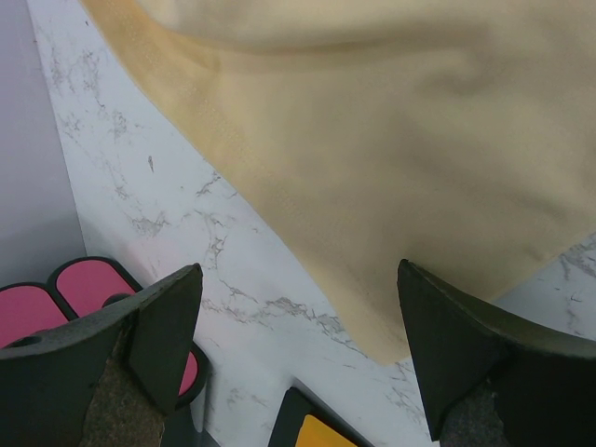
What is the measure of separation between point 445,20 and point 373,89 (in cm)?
3.2

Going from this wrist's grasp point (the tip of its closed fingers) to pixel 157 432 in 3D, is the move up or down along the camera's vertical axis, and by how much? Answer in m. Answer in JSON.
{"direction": "down", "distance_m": 0.041}

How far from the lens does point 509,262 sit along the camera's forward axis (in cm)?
12.3

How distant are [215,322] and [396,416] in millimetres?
152

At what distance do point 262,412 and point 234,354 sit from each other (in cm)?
5.2

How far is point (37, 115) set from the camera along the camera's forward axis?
1.116 feet

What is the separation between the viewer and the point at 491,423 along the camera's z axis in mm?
77

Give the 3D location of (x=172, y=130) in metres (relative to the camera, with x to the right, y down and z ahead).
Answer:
(-0.081, -0.059, 0.227)

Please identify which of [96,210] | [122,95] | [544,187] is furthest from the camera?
[96,210]

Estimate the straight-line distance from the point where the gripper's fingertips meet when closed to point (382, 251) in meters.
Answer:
0.037

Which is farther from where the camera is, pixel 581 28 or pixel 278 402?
pixel 278 402

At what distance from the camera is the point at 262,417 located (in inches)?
11.42

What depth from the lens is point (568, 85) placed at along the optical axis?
3.82 inches

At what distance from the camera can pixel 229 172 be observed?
0.205 metres

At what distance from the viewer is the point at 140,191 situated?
0.287m

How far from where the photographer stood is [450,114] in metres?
0.119

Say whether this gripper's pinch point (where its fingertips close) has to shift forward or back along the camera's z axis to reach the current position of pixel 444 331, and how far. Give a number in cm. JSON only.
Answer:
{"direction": "back", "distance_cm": 4.8}

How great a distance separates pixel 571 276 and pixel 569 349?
61mm

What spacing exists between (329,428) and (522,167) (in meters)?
0.181

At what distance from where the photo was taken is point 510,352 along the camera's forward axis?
6.9 centimetres

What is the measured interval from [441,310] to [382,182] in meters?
0.059

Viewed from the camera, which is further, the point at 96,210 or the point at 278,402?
the point at 96,210

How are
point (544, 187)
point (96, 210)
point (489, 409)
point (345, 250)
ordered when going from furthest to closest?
point (96, 210), point (345, 250), point (544, 187), point (489, 409)

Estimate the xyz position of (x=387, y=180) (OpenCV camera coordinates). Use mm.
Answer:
(33, -17, 142)

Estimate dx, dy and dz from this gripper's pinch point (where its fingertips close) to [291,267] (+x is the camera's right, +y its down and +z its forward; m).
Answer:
(-0.005, 0.005, 0.051)

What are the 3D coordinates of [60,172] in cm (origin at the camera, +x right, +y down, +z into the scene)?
(-25.5, -5.5, 37.8)

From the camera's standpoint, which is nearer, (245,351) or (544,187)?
(544,187)
